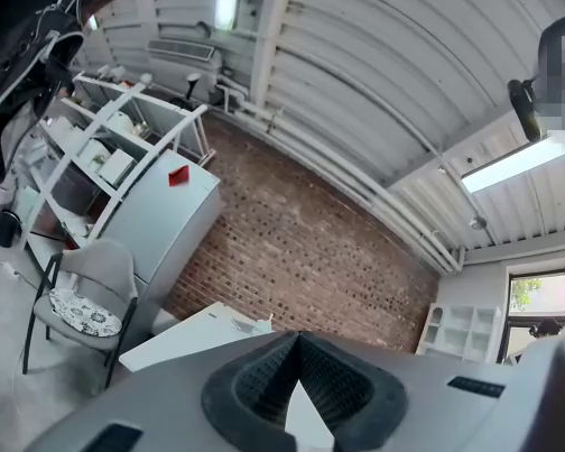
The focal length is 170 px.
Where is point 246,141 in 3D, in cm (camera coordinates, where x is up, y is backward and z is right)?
(107.8, -208.9, -47.0)

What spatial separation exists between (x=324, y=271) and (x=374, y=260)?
0.764 metres

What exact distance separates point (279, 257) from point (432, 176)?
6.564 ft

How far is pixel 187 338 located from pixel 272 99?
2.471 m

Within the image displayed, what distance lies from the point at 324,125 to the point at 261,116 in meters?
0.742

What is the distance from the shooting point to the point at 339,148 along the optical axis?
6.786 ft

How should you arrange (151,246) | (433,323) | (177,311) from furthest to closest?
(433,323), (177,311), (151,246)

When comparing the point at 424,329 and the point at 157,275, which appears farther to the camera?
the point at 424,329

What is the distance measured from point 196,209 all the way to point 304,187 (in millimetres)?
1320

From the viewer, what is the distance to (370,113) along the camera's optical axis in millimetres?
1479

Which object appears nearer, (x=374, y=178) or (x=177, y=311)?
(x=177, y=311)

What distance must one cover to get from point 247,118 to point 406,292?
123.26 inches

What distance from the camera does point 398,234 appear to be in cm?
220.1

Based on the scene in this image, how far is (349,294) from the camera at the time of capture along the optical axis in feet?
5.881

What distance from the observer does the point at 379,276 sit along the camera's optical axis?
1.945 meters

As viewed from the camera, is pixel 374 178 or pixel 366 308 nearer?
pixel 366 308

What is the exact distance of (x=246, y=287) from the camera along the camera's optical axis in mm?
1597

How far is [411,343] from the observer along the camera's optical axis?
1761 mm

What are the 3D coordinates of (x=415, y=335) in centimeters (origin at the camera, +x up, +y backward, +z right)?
(-164.1, -181.2, 202.4)

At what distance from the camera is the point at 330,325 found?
1640 mm

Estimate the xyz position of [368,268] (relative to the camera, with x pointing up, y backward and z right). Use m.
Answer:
(-0.526, -1.942, 1.086)

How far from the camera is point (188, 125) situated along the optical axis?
1361 mm

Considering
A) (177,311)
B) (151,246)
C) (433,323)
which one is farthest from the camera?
(433,323)
